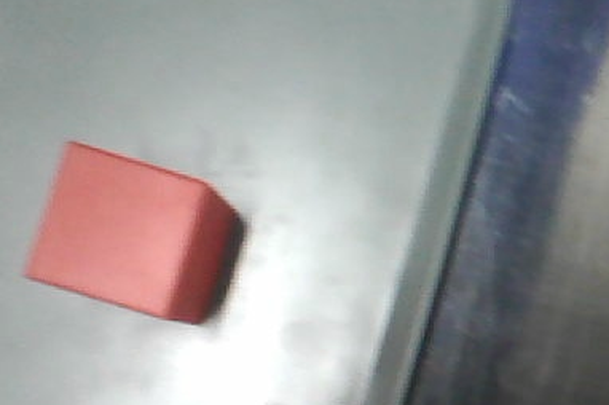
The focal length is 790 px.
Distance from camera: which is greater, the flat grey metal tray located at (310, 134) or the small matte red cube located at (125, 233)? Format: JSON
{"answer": "flat grey metal tray"}
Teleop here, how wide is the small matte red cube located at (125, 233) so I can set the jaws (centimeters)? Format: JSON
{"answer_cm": 3.5}
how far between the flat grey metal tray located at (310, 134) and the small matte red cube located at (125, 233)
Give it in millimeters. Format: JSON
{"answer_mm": 70}
